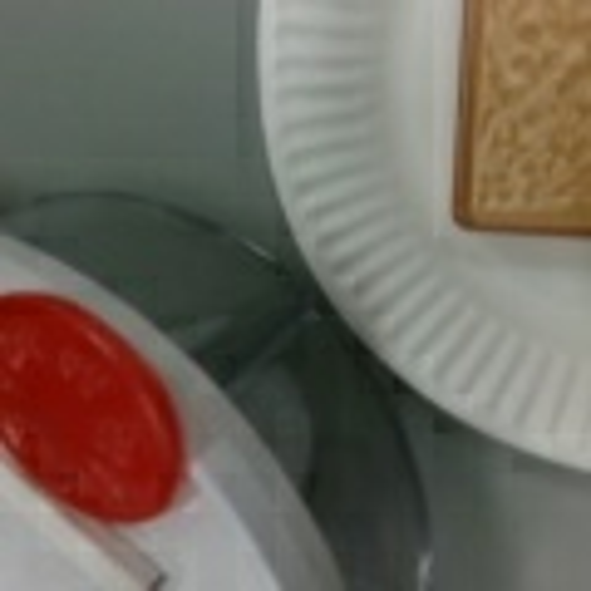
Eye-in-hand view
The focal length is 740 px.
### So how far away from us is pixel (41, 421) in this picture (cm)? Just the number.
18.7

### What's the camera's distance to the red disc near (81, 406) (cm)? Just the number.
17.6

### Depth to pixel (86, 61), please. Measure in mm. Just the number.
267

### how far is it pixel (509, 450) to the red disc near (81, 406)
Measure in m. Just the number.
0.140

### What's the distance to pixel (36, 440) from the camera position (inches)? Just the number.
7.5

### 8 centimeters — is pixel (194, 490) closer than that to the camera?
No

